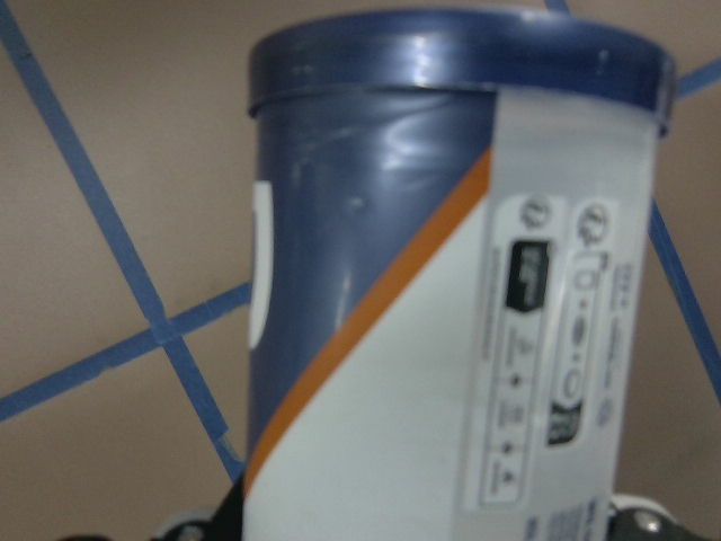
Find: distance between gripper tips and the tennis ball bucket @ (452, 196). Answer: 110 mm
